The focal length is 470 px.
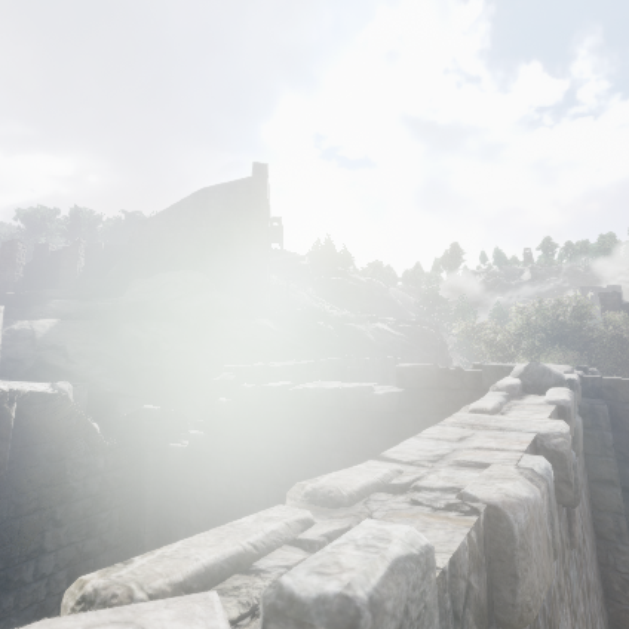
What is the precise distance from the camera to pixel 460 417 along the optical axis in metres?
3.46

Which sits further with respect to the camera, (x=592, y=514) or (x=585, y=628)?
(x=592, y=514)

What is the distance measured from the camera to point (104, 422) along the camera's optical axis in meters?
26.2

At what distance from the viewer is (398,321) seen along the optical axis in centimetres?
4392

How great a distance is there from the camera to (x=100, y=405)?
2686 cm

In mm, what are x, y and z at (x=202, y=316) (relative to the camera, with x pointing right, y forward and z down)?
(-7315, 30968, -16)

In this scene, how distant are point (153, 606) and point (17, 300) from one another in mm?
38362

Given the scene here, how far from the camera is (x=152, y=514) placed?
39.4ft

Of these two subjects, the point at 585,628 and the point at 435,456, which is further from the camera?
the point at 585,628

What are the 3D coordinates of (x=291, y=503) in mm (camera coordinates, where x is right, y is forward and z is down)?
(-83, 1749, 641)

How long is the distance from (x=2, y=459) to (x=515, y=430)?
9413 millimetres

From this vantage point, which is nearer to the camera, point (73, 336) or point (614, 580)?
point (614, 580)

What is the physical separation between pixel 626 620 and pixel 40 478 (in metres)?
10.2

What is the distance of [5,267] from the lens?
36.0m

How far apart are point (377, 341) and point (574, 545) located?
3276 cm

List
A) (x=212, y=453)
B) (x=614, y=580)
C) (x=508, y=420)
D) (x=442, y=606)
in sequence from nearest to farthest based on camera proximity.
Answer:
(x=442, y=606) → (x=508, y=420) → (x=614, y=580) → (x=212, y=453)

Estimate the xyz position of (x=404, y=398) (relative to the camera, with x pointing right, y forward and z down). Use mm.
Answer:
(1624, 8985, 1465)

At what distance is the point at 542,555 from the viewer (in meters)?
1.87

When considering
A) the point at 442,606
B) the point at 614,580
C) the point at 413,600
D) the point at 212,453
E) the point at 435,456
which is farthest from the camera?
the point at 212,453

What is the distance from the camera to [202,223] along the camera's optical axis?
38.0m

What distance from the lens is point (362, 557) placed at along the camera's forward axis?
37.3 inches

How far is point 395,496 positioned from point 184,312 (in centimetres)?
2982

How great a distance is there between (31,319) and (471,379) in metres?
32.0
